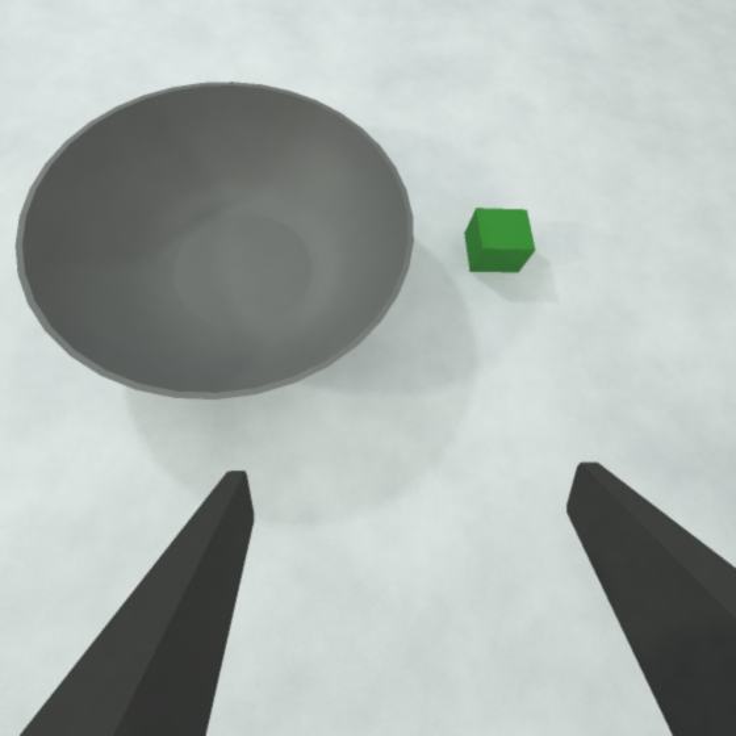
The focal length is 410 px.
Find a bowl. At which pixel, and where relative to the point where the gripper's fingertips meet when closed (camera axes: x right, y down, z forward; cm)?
(214, 241), offset (-10.7, -11.3, 13.6)

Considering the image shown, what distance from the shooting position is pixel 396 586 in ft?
0.66

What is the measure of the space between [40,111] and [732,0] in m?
0.62

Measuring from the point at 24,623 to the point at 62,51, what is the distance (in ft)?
1.22

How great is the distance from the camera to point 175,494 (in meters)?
0.21

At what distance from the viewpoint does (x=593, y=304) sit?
26.7cm

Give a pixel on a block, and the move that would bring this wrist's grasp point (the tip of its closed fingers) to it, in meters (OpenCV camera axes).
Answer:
[498,239], offset (0.066, -0.112, 0.129)

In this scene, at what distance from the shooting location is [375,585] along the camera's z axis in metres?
0.20

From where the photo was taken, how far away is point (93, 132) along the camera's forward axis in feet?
0.72

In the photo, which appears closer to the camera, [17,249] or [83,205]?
[17,249]

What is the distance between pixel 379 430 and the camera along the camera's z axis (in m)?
0.23

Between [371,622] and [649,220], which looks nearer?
[371,622]

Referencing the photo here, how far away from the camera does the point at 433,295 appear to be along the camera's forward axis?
0.26 meters

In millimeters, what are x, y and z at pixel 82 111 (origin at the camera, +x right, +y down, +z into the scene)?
(-198, -178, 285)

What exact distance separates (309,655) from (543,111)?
0.40 m

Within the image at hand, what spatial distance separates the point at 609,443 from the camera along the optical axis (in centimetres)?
23.5

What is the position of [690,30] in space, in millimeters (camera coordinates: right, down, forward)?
(297, -311, 380)

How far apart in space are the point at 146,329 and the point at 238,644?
161 mm

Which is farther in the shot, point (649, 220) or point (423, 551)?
point (649, 220)
